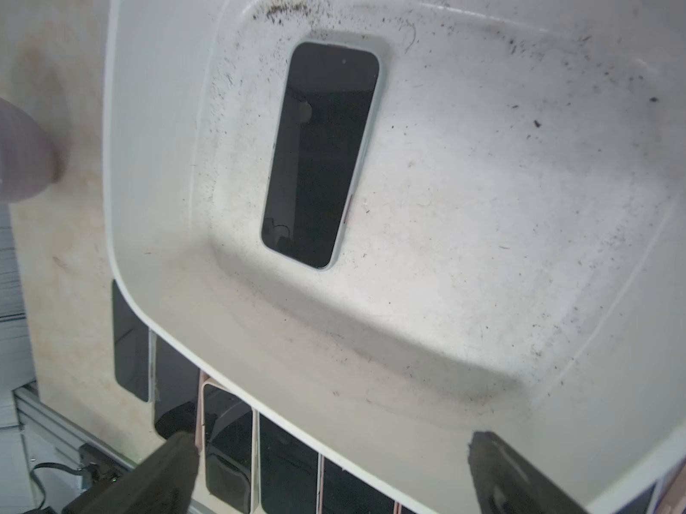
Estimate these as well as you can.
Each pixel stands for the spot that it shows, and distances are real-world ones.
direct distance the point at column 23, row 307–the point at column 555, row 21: 0.812 m.
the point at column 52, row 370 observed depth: 0.471 m.
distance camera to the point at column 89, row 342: 0.415 m.
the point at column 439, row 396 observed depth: 0.222 m.
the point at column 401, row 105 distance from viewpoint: 0.203 m.
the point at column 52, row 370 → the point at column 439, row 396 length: 0.629 m.
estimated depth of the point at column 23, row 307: 0.511 m.
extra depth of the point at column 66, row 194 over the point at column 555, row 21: 0.212 m.
